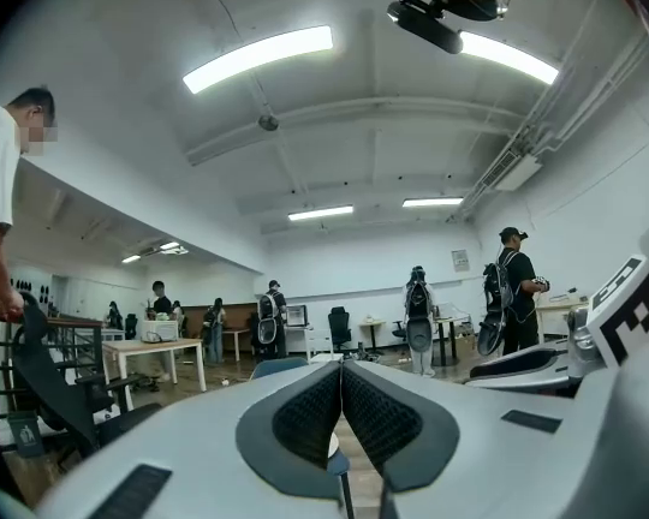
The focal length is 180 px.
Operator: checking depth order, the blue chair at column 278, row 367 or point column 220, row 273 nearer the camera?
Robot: The blue chair at column 278, row 367.
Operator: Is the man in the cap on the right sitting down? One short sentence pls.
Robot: No, he is standing.
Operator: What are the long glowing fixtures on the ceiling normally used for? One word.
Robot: Lighting
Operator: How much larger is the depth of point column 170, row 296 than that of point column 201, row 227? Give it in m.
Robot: ~2.25 metres.
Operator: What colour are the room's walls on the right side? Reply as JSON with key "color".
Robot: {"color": "white"}
